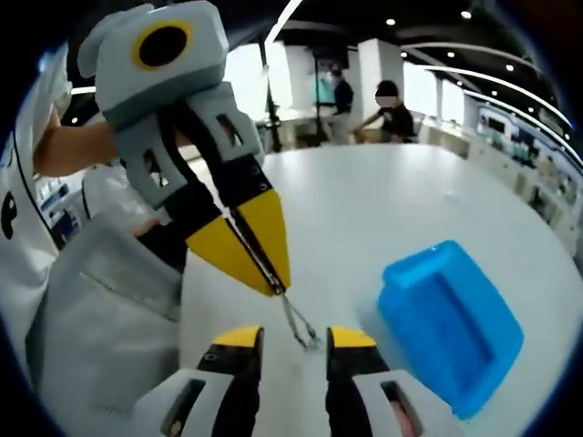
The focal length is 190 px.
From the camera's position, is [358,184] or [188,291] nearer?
[188,291]

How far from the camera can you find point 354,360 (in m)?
0.07

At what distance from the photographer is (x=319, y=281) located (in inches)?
9.10

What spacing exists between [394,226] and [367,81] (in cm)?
403.3

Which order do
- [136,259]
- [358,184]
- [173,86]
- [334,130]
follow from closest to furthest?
[173,86]
[136,259]
[358,184]
[334,130]

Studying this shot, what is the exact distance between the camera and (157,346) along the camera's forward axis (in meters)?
0.17

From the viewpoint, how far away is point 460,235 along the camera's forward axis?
0.26m

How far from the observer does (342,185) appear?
428mm

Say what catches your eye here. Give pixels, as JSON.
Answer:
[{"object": "tweezers", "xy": [300, 326]}, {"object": "container", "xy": [451, 319]}]

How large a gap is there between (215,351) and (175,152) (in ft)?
0.34

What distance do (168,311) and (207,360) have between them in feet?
0.69

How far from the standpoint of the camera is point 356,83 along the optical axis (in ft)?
9.57

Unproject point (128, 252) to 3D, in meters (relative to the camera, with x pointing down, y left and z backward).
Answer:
(0.026, 0.207, -0.176)

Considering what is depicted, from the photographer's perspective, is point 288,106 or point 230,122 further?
point 288,106

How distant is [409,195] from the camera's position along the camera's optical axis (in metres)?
0.38

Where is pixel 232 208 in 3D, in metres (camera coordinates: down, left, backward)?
(-0.012, 0.031, -0.094)

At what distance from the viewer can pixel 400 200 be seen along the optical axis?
36.3 centimetres

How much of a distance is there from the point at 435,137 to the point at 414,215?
303.1 cm
